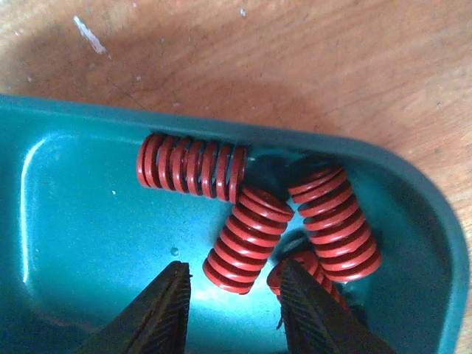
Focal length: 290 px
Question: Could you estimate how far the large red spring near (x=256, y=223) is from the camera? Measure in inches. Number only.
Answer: 5.4

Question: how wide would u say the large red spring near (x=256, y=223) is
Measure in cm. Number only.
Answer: 2.7

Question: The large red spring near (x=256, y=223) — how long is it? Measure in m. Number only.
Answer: 0.054

